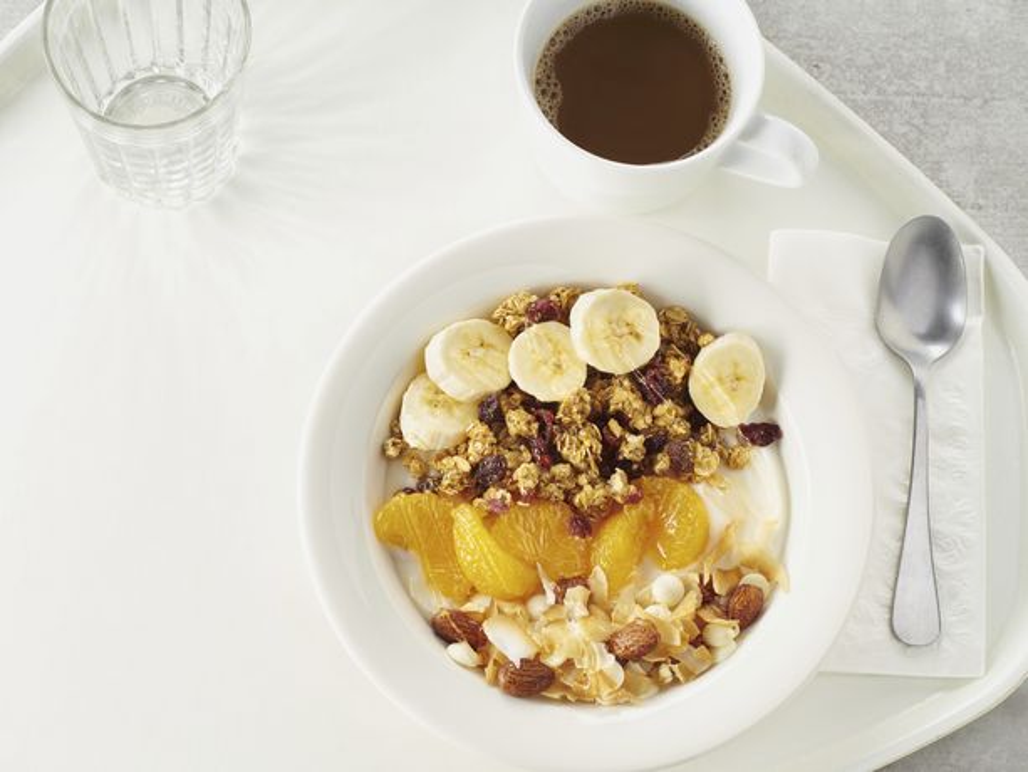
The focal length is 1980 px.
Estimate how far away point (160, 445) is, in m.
0.77
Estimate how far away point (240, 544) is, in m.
0.76
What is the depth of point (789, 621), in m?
0.72
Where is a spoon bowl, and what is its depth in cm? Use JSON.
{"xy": [923, 292], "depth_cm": 77.0}
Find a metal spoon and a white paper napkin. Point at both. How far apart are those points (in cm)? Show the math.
Metal spoon: at (921, 344), depth ~ 77.0 cm
White paper napkin: at (889, 425), depth ~ 76.9 cm
Gap across the image ~ 3.4 cm
Depth gap = 77.0 - 76.9 = 0.1 cm
Distance = sqrt(gap across the image**2 + depth gap**2) = sqrt(3.4**2 + 0.1**2) = 3.4 cm
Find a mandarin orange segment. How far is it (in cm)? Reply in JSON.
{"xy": [425, 537], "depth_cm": 73.1}
